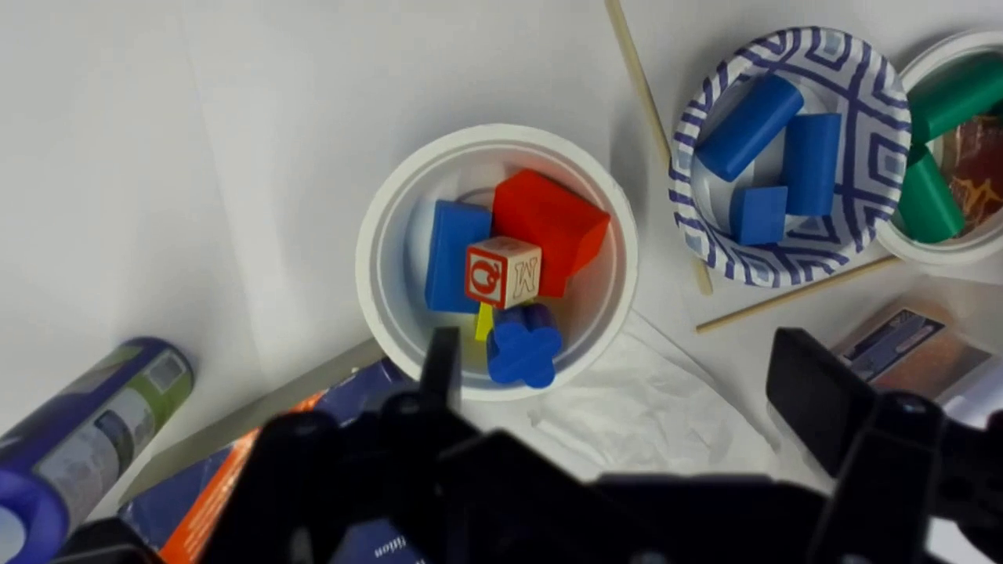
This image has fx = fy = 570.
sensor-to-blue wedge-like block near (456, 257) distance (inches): 13.4
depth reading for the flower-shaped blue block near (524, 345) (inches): 12.2
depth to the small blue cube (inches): 14.7
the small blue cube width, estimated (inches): 1.3
